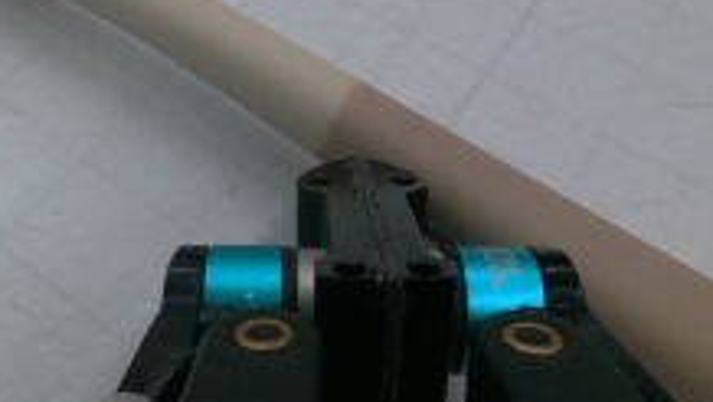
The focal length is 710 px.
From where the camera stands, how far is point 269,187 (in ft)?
0.38

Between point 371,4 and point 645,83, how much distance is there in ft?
0.18

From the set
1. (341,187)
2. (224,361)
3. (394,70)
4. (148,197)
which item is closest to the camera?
(224,361)

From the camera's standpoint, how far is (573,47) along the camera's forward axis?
0.14 m

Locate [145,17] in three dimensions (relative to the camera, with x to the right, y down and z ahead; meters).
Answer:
(-0.039, -0.034, 0.126)

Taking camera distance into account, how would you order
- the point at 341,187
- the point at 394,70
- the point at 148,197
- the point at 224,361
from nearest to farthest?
the point at 224,361 → the point at 341,187 → the point at 148,197 → the point at 394,70

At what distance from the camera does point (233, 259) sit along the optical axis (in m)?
0.08

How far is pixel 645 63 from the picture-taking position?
0.14 metres

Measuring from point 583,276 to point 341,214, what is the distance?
0.03m

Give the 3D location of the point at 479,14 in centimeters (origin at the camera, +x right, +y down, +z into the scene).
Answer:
(2.4, -3.8, 14.6)

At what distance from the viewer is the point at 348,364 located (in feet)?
0.25

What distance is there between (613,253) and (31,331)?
8.3 cm

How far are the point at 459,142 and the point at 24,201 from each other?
0.07 metres

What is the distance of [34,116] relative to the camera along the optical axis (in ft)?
0.40

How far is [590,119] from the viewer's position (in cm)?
13.6

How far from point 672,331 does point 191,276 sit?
6.0 centimetres

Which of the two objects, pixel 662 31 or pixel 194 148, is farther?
pixel 662 31

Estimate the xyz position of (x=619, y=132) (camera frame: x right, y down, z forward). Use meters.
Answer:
(0.048, -0.013, 0.135)

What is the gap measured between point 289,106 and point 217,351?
5.1 cm

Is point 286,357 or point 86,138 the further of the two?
point 86,138

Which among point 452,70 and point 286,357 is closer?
point 286,357

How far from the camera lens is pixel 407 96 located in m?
0.13

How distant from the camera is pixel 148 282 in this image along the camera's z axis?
0.11m
